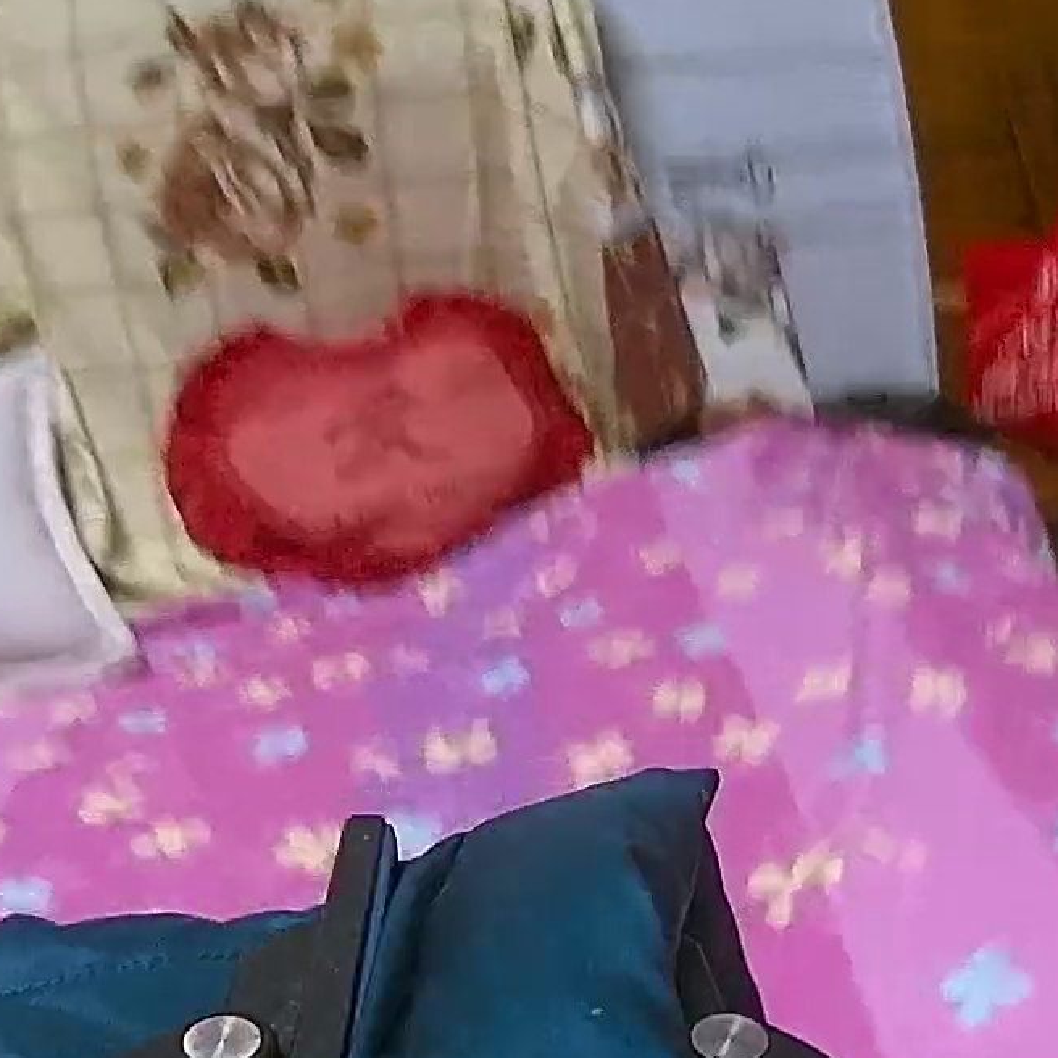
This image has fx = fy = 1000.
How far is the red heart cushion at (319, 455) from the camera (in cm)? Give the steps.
True span ≈ 46.8 cm
Opposite edges: (166, 486), (578, 405)
Span in the image = √((578 - 166)² + (486 - 405)²) = 420 px
Depth = focal length · true span / span in the image = 1000 · 46.8 / 420 = 111.4 cm
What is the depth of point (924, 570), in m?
0.65
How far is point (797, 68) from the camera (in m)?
1.08
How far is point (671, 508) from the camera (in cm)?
91.2
